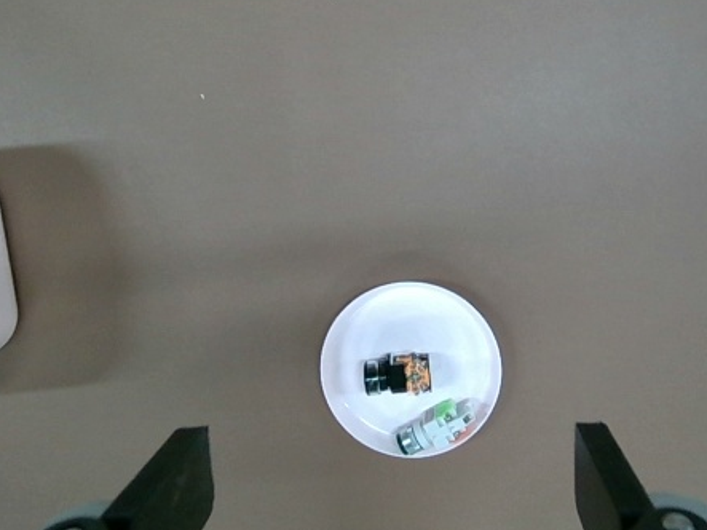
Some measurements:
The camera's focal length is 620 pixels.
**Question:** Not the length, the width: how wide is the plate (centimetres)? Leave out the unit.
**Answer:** 18.6

